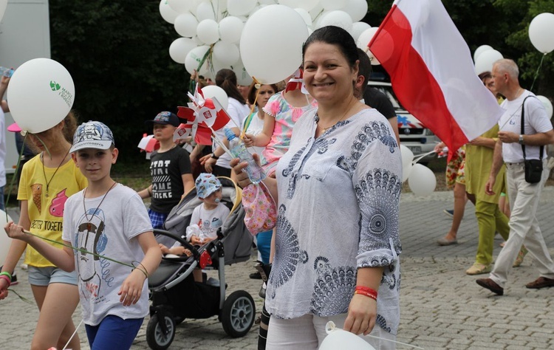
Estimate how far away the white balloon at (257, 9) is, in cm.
1032.8
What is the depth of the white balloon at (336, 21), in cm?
900.0
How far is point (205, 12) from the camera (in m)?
10.930
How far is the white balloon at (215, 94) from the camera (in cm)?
833.6
